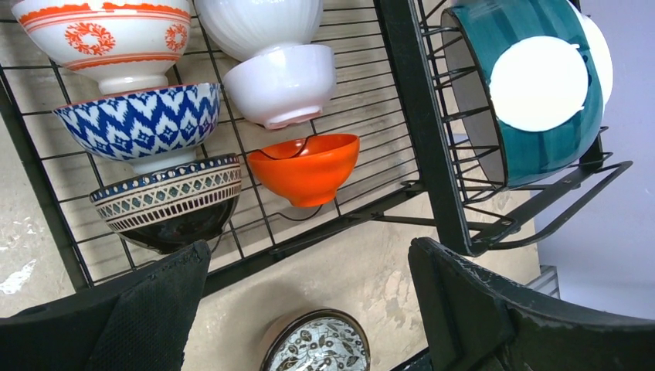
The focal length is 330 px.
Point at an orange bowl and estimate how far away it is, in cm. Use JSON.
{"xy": [303, 178], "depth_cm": 29.2}
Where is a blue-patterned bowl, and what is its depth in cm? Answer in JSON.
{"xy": [144, 127], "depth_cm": 21.6}
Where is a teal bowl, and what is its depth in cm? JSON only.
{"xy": [490, 23], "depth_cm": 15.9}
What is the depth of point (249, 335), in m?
0.361
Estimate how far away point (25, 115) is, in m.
0.269
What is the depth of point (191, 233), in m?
0.241
